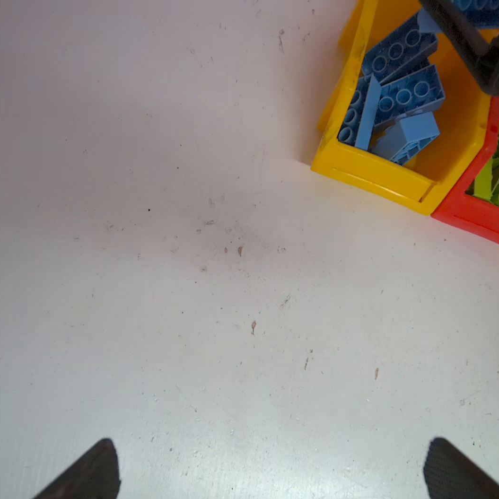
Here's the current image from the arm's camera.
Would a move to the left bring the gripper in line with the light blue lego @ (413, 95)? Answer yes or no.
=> no
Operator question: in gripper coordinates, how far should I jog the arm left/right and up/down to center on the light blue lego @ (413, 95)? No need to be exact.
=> 13 centimeters to the right and 10 centimeters up
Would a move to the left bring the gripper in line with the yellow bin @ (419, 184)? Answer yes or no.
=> no
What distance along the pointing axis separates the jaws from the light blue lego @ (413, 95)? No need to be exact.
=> 27 centimeters
